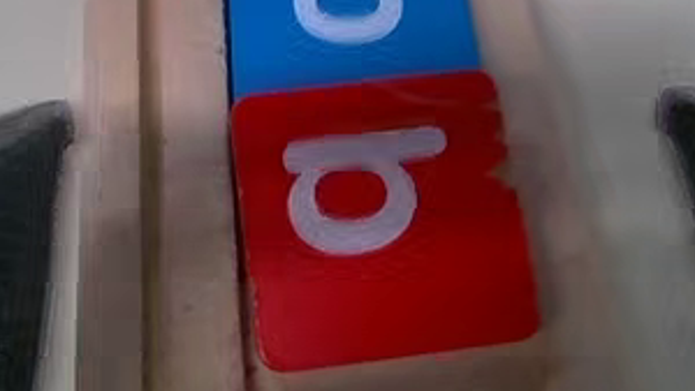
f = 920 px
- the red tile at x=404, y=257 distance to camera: 10.2 cm.
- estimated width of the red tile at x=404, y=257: 3.1 cm.
